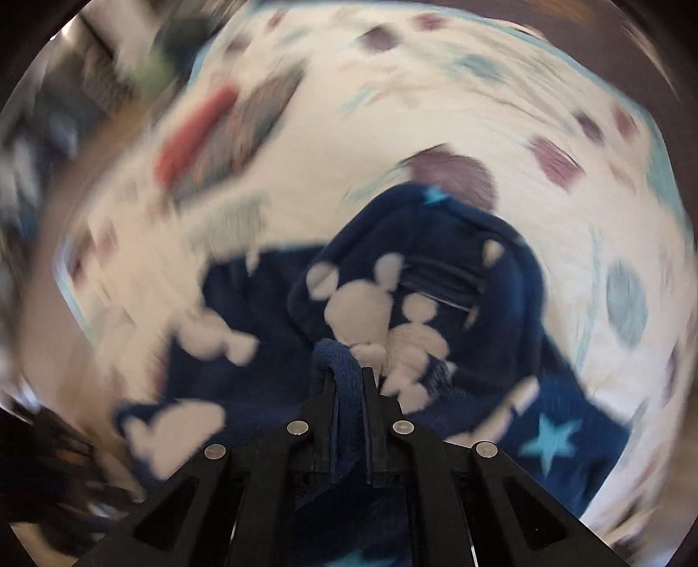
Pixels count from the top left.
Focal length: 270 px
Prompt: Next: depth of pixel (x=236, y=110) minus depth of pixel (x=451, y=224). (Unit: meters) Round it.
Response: 0.21 metres

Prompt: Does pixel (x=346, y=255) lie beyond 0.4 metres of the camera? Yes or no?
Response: No

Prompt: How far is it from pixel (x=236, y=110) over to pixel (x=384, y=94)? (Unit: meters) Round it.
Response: 0.30 metres

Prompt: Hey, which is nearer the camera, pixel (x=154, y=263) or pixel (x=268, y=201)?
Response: Pixel (x=268, y=201)

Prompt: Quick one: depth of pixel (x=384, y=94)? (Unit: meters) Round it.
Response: 0.29 metres

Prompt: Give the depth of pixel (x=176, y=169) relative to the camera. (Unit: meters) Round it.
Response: 0.39 metres

